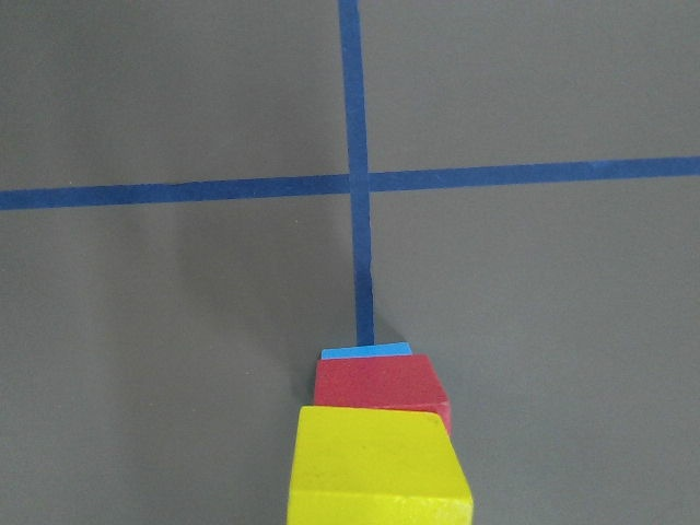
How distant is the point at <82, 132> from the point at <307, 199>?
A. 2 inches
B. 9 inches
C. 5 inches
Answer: C
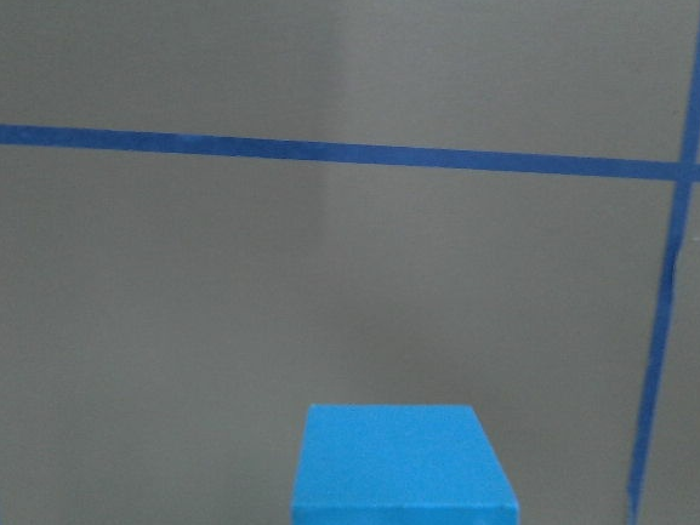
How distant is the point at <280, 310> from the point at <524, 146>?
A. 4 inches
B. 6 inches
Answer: B
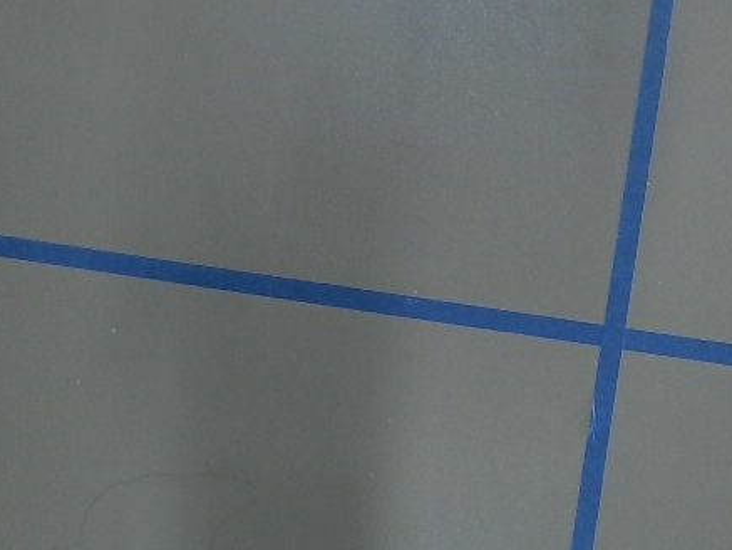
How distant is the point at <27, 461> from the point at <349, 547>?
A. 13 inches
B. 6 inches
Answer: B
